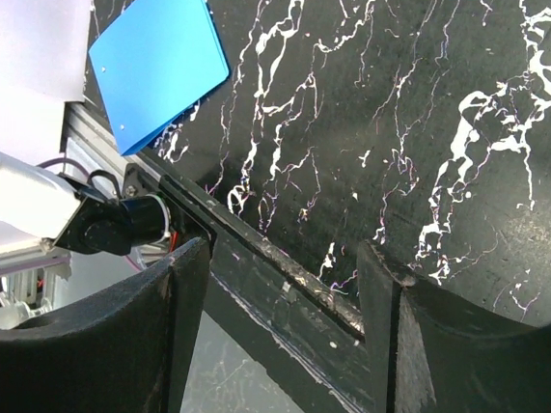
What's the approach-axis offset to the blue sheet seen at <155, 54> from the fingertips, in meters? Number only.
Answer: 0.381
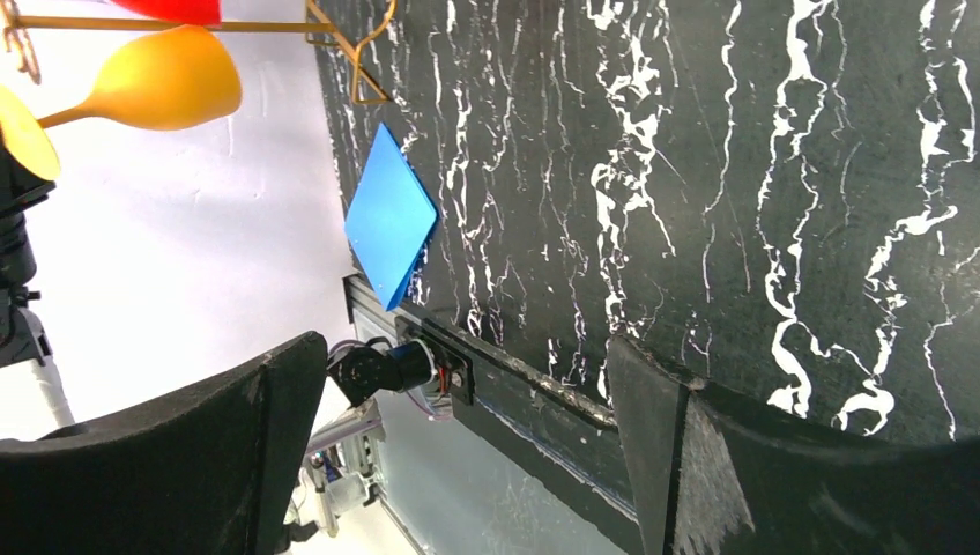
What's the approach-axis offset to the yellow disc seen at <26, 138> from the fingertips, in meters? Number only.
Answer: 0.241
